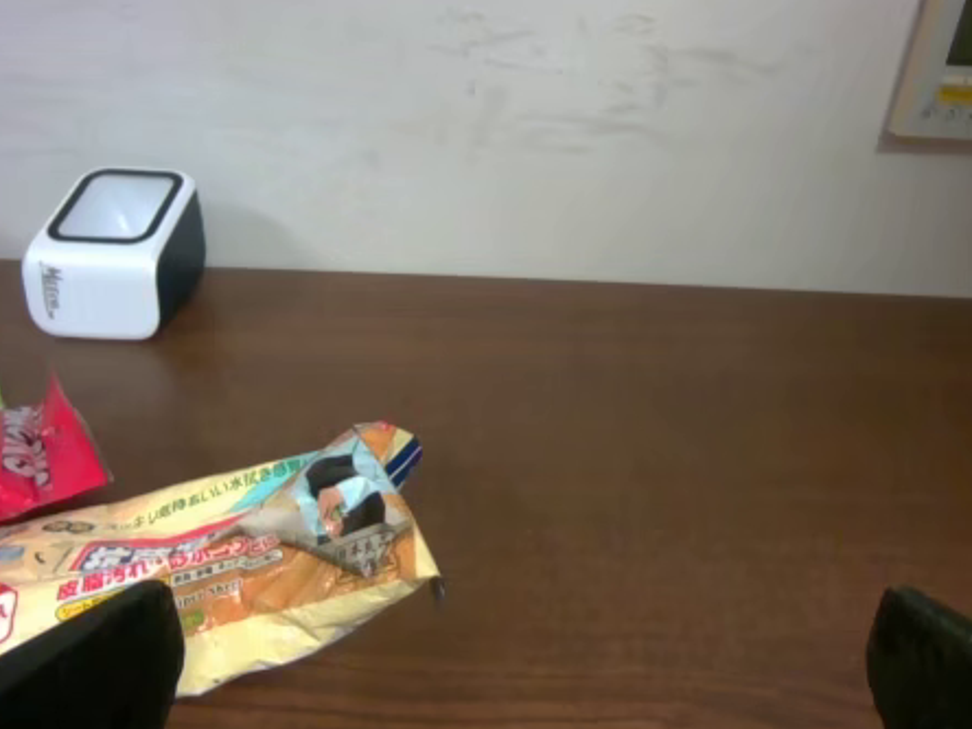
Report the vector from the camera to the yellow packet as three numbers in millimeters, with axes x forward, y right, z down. (265, -90, 69)
